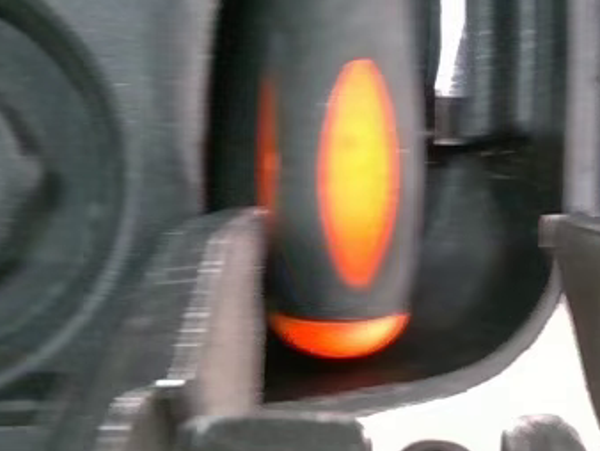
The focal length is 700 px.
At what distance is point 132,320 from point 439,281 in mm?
72

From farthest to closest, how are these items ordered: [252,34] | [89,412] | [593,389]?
[252,34] → [593,389] → [89,412]

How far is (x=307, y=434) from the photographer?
5.9 centimetres

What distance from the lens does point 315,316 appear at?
115mm

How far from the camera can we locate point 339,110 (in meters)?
0.113

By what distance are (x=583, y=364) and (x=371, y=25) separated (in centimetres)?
6.3

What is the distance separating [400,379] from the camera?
0.370 feet

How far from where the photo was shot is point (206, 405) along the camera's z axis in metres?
0.068

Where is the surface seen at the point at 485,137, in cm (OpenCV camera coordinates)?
(3.5, -1.7, 13.0)

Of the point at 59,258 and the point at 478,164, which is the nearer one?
the point at 59,258

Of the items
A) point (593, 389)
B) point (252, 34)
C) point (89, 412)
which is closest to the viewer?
point (89, 412)

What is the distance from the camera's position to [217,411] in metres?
0.072

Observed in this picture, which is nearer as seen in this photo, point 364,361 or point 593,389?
point 593,389

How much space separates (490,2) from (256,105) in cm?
4.9

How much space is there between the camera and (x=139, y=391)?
0.065 meters

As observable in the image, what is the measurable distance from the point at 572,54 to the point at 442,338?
0.190 ft

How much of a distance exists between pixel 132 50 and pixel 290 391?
0.187 ft

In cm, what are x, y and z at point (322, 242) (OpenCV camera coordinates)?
(0.4, 0.3, 11.3)

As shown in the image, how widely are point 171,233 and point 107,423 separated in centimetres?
4.3

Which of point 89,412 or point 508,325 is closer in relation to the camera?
point 89,412

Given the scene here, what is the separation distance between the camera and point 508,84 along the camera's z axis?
0.127 metres

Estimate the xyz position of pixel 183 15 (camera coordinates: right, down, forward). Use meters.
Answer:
(-0.018, -0.032, 0.108)

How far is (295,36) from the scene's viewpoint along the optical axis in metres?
0.113
